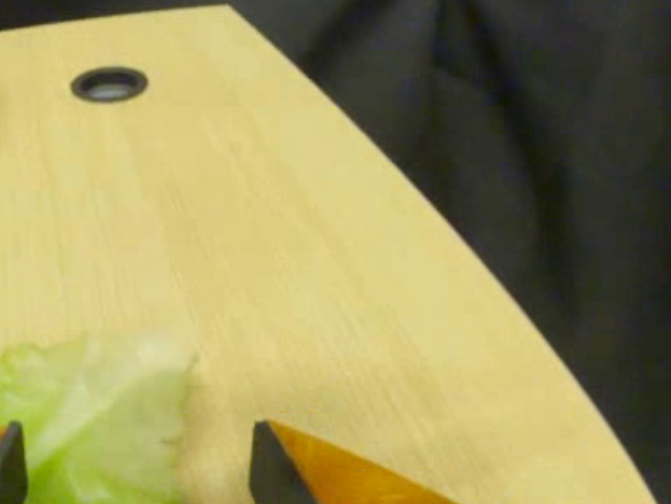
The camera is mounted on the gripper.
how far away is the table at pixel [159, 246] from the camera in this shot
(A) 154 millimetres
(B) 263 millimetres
B
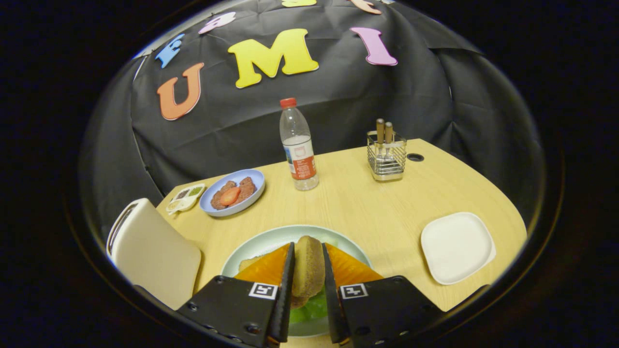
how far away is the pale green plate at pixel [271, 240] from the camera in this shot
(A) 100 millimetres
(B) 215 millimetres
B
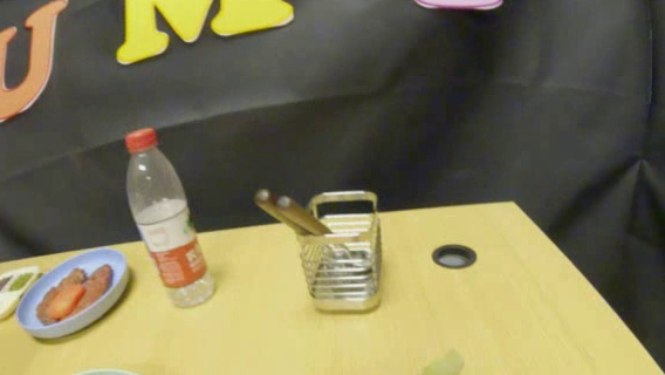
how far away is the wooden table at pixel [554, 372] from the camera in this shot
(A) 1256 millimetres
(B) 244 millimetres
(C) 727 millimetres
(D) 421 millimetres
B
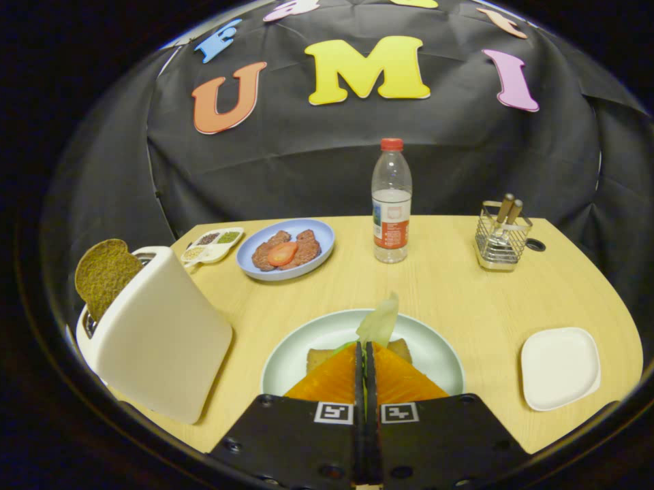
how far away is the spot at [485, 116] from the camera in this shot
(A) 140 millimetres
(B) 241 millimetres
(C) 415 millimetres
C
